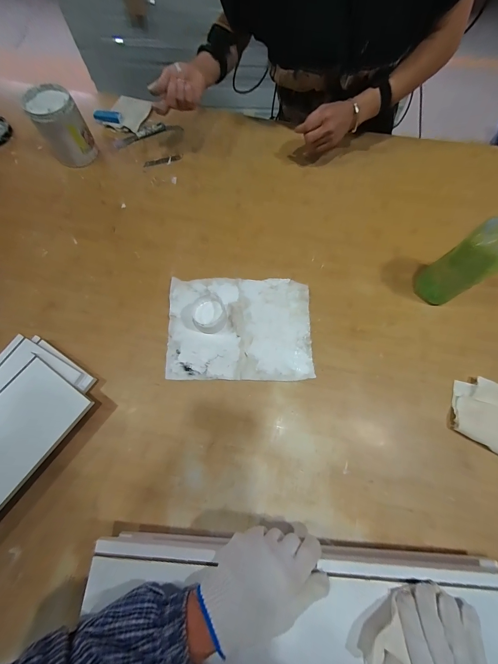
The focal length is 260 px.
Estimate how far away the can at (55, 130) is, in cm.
59.5
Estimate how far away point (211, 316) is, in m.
0.474
